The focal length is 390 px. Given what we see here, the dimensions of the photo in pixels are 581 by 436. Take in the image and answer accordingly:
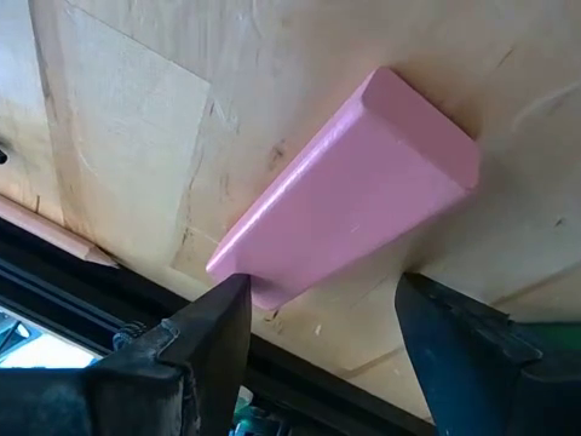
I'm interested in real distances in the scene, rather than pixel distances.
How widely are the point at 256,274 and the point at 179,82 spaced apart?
55mm

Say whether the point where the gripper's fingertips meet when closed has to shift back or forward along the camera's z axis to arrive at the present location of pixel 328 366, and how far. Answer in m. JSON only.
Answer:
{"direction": "forward", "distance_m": 0.057}

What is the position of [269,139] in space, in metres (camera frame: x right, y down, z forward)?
(-0.005, -0.017, 0.086)

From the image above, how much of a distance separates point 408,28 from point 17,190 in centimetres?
14.6

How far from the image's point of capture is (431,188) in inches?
2.62

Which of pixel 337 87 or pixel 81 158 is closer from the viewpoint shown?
pixel 337 87

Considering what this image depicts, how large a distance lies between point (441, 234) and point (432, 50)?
0.140 feet

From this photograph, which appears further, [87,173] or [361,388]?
[361,388]

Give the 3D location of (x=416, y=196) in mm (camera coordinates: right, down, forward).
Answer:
(22, -4, 69)

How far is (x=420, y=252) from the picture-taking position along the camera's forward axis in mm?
96

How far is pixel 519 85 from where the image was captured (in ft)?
0.199

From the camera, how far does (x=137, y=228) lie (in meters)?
0.133

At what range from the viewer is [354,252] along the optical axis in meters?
0.088

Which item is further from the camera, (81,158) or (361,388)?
(361,388)

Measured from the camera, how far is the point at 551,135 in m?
0.064

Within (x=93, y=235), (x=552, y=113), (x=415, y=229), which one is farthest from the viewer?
(x=93, y=235)

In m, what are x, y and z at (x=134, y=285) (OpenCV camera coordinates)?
(-0.065, 0.028, 0.164)

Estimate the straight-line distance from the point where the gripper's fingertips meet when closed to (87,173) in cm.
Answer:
8.0

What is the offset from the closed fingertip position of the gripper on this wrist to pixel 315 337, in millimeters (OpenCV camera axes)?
(-2, 25, 40)

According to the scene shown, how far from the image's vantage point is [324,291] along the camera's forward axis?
0.123 m

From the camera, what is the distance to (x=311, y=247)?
9.3cm

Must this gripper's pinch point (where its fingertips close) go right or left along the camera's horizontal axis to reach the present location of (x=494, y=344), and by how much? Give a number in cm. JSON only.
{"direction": "right", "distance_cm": 2.3}

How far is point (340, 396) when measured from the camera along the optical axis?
16.6cm

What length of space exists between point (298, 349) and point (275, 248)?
0.080m

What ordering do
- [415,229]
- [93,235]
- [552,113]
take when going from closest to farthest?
[552,113]
[415,229]
[93,235]

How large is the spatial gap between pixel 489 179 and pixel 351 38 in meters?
0.037
